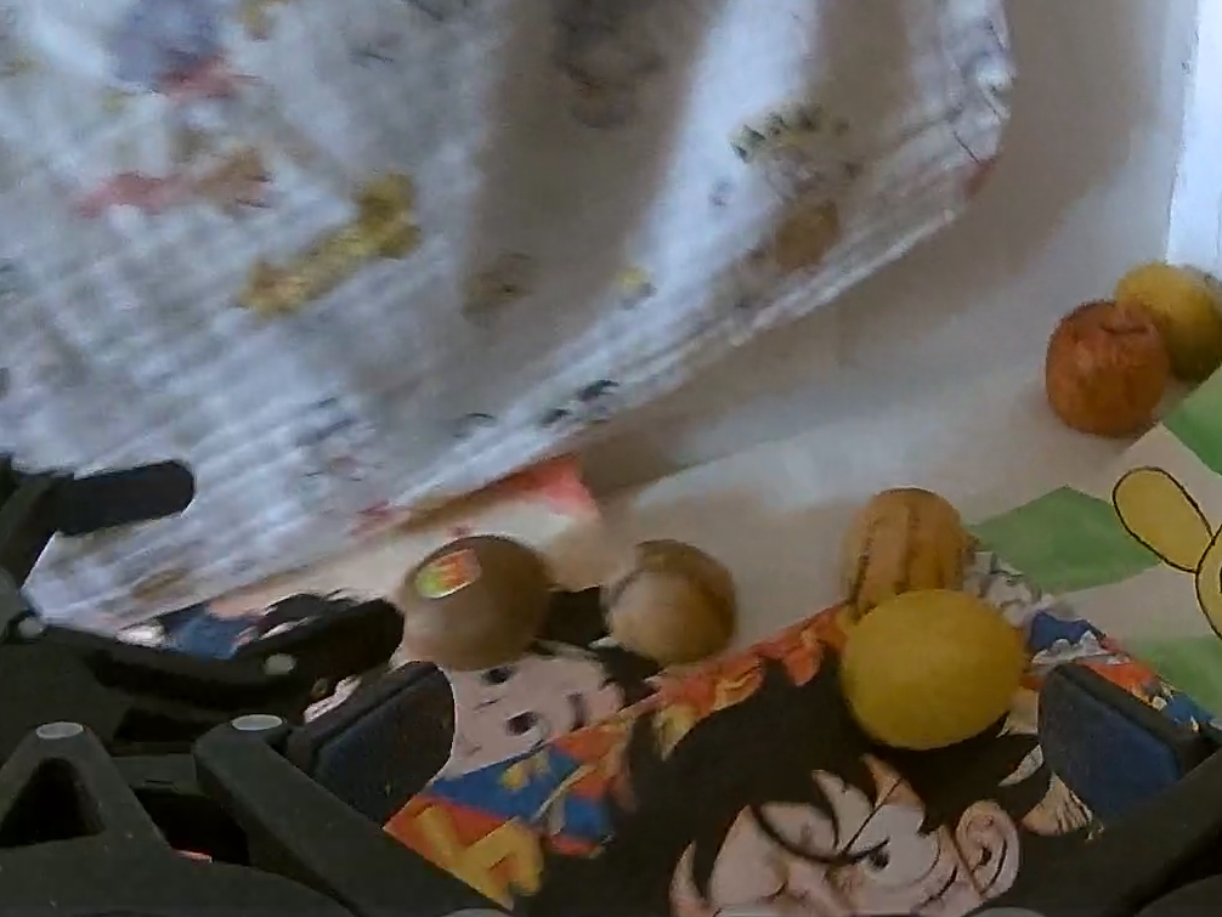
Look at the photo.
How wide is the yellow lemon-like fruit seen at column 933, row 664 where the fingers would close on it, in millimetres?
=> 62 millimetres
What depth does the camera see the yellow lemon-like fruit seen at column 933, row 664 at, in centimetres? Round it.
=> 29 centimetres
